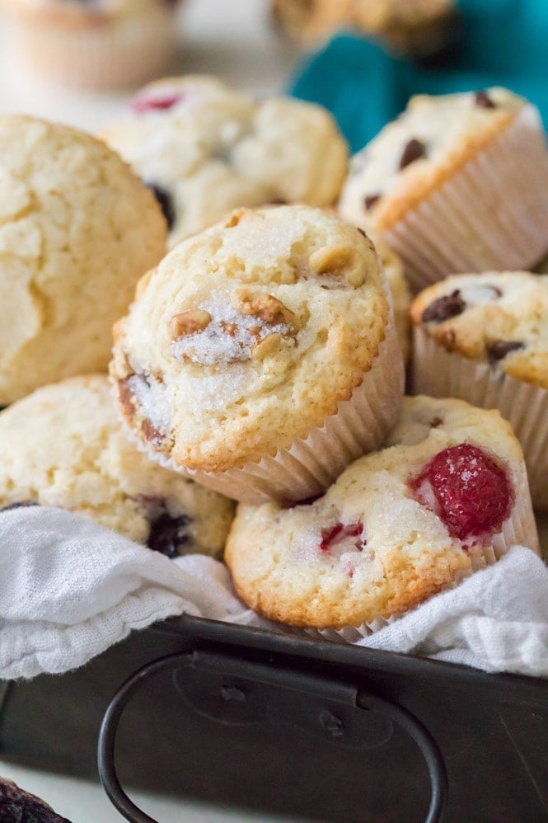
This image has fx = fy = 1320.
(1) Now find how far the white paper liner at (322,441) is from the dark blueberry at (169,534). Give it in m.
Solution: 0.051
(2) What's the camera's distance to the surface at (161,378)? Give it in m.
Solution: 0.301
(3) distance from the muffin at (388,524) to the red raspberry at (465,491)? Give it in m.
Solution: 0.018
